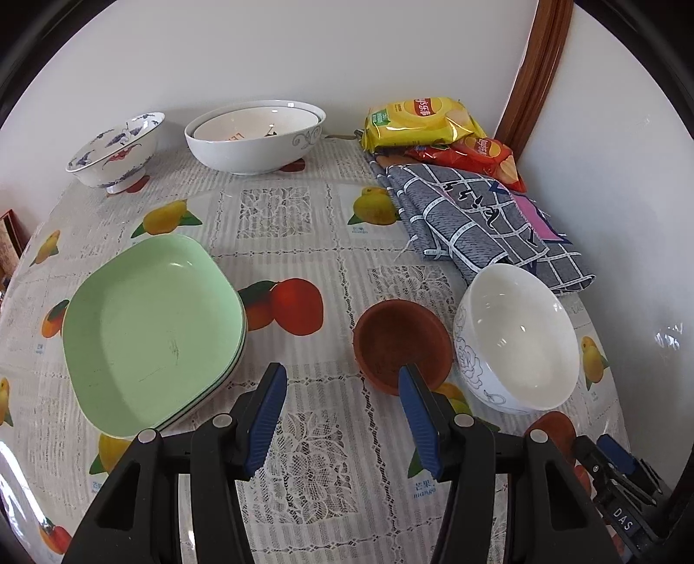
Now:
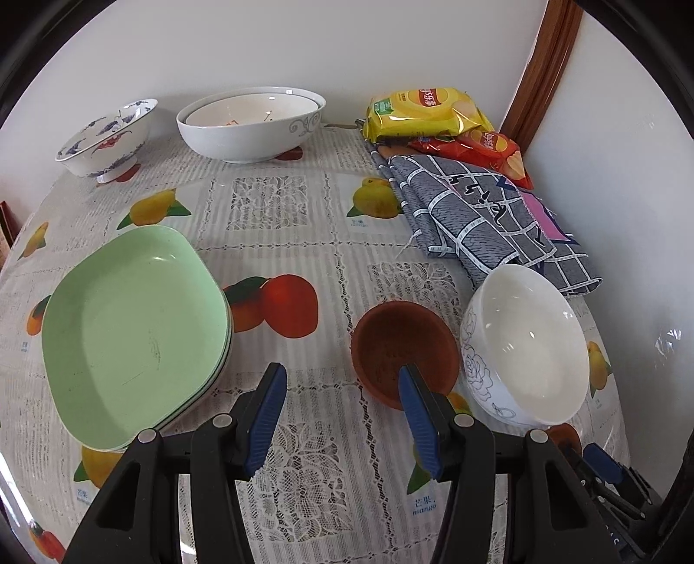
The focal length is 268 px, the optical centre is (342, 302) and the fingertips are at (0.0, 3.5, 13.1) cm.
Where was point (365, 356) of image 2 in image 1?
[366, 350]
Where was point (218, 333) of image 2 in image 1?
[233, 332]
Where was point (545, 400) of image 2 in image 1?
[537, 389]
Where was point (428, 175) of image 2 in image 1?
[422, 183]
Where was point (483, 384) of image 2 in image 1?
[474, 372]
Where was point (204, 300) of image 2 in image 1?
[220, 302]
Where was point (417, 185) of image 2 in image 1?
[413, 193]
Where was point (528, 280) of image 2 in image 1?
[517, 278]
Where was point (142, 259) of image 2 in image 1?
[160, 265]
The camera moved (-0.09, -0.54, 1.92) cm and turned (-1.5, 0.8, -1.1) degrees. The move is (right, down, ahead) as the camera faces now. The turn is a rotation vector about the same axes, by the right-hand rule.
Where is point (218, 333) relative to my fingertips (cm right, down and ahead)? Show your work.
Same point in image 1: (233, 332)
Lens distortion: too large to triangulate
Estimated depth ≈ 13.9 cm
Right of the camera ≈ -7.0 cm
Down from the camera ≈ 1.8 cm
Offset = (right, down, depth) - fingertips = (-7.0, 1.8, 13.9) - (0.0, 3.5, 13.1) = (-7.0, -1.7, 0.8) cm
Between the fingers? no
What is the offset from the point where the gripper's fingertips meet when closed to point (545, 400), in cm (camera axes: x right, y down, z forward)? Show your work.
Same point in image 1: (537, 389)
Lens distortion: too large to triangulate
Estimated depth ≈ 15.5 cm
Right of the camera ≈ 15.9 cm
Down from the camera ≈ 7.7 cm
Offset = (right, down, depth) - fingertips = (15.9, 7.7, 15.5) - (0.0, 3.5, 13.1) = (15.9, 4.2, 2.4) cm
Between the fingers? no
